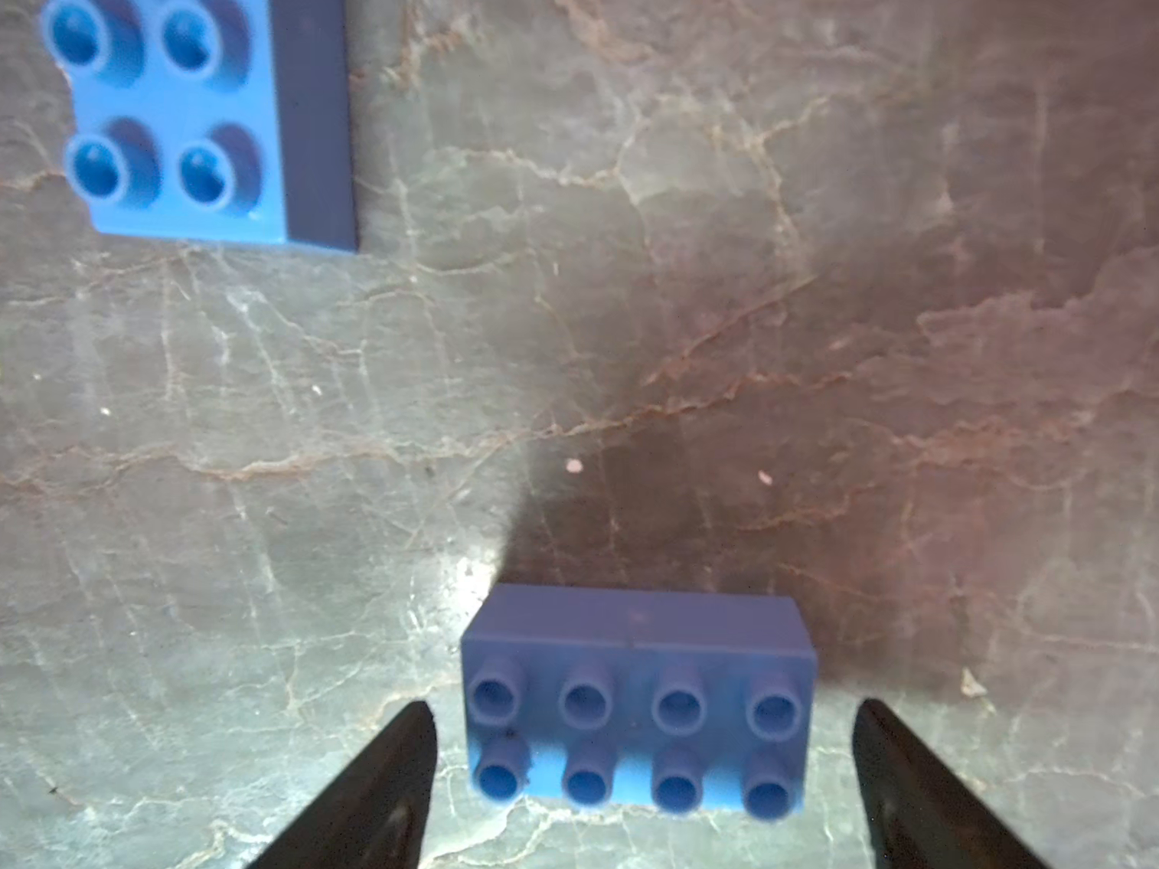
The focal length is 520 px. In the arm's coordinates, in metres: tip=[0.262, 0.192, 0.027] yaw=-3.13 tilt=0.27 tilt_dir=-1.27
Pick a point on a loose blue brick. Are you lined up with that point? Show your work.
Loose blue brick: at (635, 691)
Going straight down, the gripper lands at: (648, 735)
Error right in the picture ≈ -0.002 m
Error up in the picture ≈ 0.011 m
Picture right, in the arm's axes = (cos(yaw), sin(yaw)) = (cos(-3.13), sin(-3.13)) = (-1.000, -0.012)
Picture up, in the arm's axes = (-sin(yaw), cos(yaw)) = (0.012, -1.000)
Move = error right × picture right + error up × picture up = -0.002 × (-1.000, -0.012) + 0.011 × (0.012, -1.000) = (0.002, -0.011) m
Goal = tip + move = (0.262, 0.192) + (0.002, -0.011) = (0.264, 0.181) m
Length of the move = √(0.002² + (-0.011)²) = 0.011 m
Lined up (within 0.02 m)? 0.011 < 0.02, so yes
